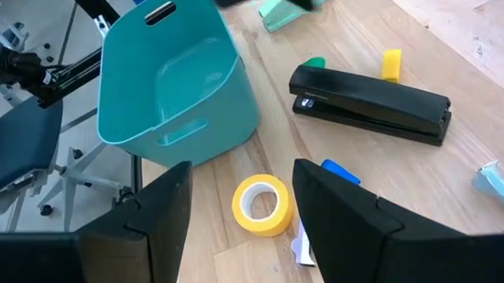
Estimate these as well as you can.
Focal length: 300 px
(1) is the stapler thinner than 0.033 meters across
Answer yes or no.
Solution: No.
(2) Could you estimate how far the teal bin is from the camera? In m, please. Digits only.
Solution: 0.544
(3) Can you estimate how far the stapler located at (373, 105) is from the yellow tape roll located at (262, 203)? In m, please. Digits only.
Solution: 0.153
